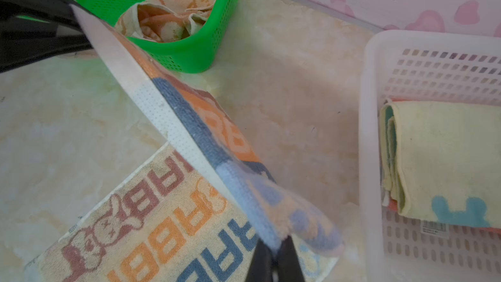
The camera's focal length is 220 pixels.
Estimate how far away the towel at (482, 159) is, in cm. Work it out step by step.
True span ≈ 13.8 cm
Opposite edges: (476, 226), (487, 105)
Span in the image = √((487 - 476)² + (226 - 105)²) = 121 px
Depth = focal length · true span / span in the image = 220 · 13.8 / 121 = 25.1 cm
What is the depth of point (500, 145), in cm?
25.2
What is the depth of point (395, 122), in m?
0.26
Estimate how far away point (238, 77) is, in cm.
35.9
